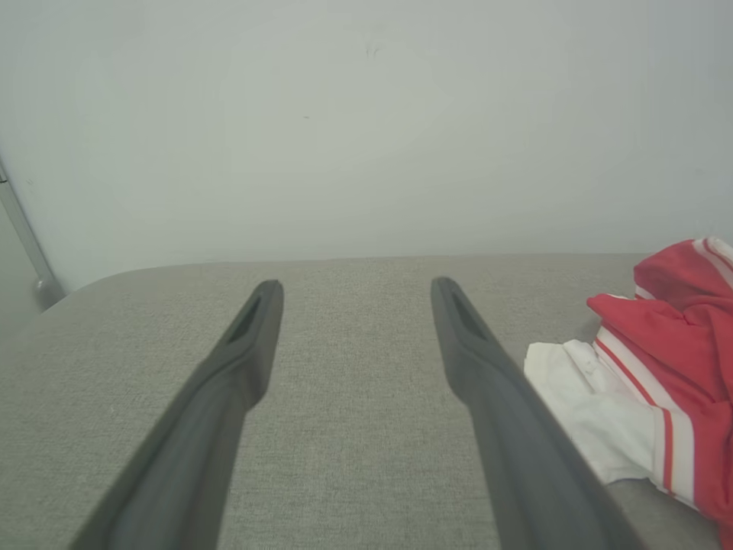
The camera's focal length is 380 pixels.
The actual distance between the spot at pixel [156, 258] and the spot at pixel [4, 318] is close to 274 millimetres.
Given the spot at pixel [4, 318] and the spot at pixel [522, 93], the farther one from the lens is the spot at pixel [4, 318].
Seen from the camera, the spot at pixel [168, 116] lies at a depth of 581 millimetres.
The spot at pixel [655, 315] has a depth from the camera of 259 millimetres.
The estimated depth of the spot at pixel [156, 258] from the camera is 702 millimetres.
Measured from the camera, the spot at pixel [455, 448] is 234 millimetres away.
The range from the camera to the spot at pixel [675, 172] is 596 millimetres.
